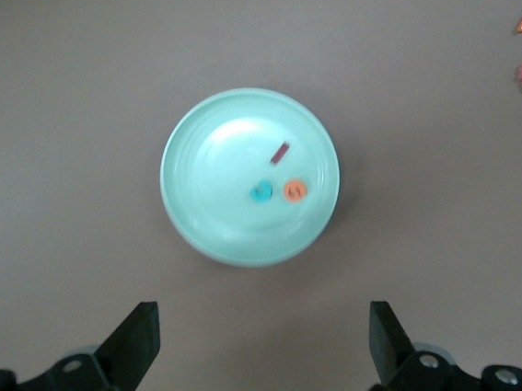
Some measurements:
> teleop check: sideways distance from claw to the green plate near (207,215)? A rough figure will do.
Left 3 inches
> Estimate how much forward motion is left before the fingertips draw level with the green plate near (207,215). A rough figure will do.
~10 inches
